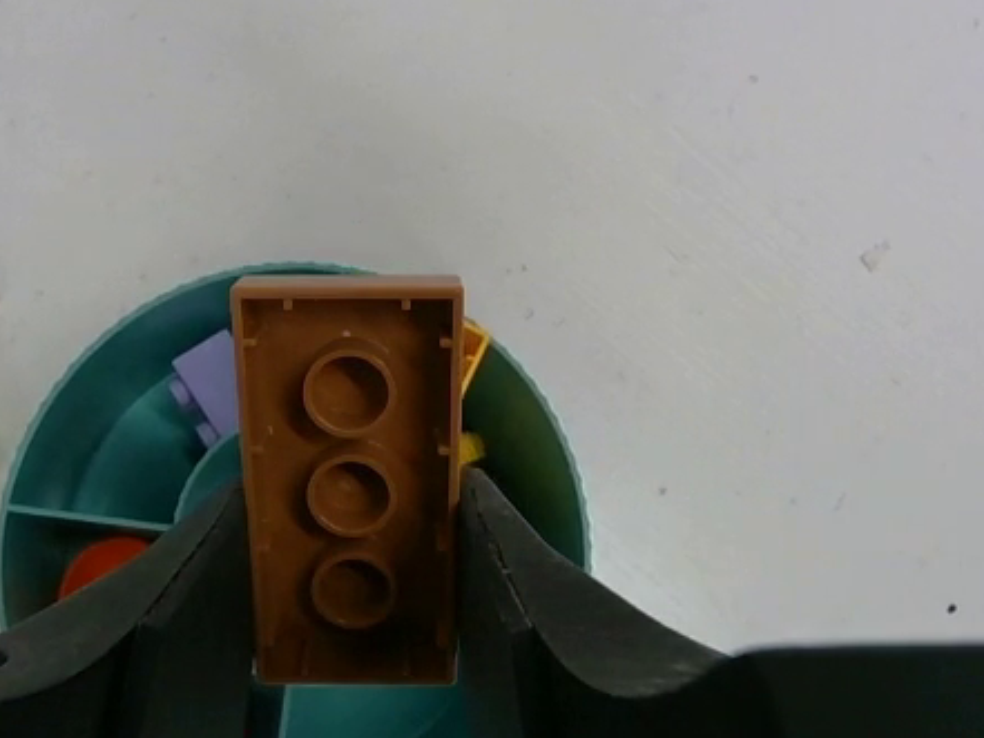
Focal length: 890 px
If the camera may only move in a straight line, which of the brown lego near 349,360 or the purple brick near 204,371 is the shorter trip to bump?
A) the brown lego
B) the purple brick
A) the brown lego

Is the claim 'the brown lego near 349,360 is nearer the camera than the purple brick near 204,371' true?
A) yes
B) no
A) yes

